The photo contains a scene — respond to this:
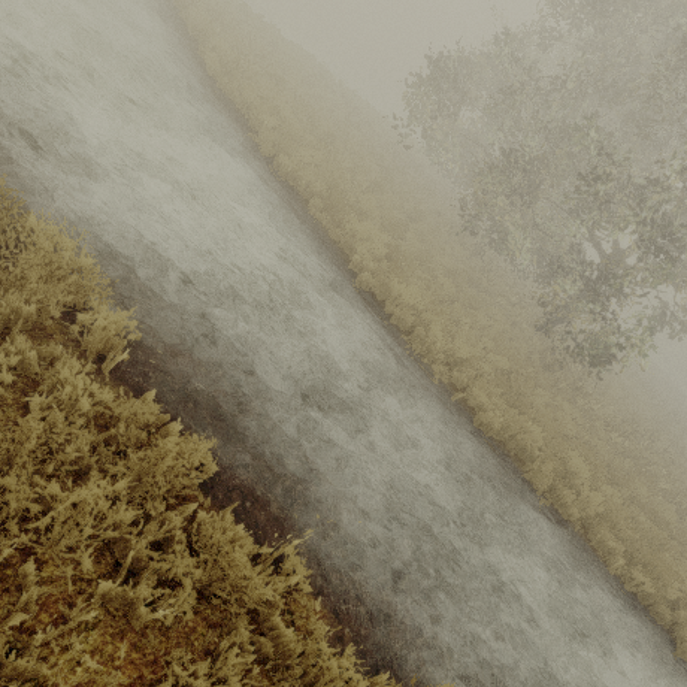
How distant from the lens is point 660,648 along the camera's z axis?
8.36 m

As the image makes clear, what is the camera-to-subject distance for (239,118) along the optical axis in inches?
500

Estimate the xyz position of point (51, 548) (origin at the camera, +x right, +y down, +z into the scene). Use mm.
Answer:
(-1959, 1379, 2992)

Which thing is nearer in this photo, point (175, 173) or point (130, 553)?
point (130, 553)

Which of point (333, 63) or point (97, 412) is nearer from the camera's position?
point (97, 412)

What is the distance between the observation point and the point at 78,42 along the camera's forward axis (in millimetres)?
9410

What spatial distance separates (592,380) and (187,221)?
16.9 meters

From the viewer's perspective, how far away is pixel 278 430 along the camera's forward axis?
5481mm

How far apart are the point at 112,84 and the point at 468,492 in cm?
979

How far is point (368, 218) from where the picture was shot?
12.9m

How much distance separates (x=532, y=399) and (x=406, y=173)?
49.7 feet

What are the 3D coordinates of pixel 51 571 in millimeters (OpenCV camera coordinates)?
(-1910, 1490, 2907)

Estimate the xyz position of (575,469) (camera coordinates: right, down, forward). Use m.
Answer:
(4.69, 2.59, 9.90)

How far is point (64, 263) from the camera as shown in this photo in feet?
13.7

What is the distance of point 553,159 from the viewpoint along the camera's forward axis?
50.9 ft

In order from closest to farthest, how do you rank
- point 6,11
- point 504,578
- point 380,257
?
1. point 504,578
2. point 6,11
3. point 380,257

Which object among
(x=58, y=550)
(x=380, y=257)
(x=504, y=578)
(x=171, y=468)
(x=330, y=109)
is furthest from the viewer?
(x=330, y=109)

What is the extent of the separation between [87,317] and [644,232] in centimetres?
1267

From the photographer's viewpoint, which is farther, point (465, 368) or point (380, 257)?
point (380, 257)

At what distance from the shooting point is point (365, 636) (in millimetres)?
4276

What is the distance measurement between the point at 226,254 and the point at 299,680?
234 inches

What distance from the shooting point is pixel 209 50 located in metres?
15.0
